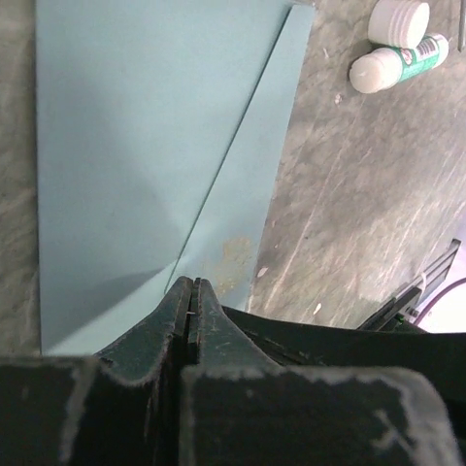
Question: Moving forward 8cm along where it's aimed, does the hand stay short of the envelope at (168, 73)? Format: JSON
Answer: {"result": false}

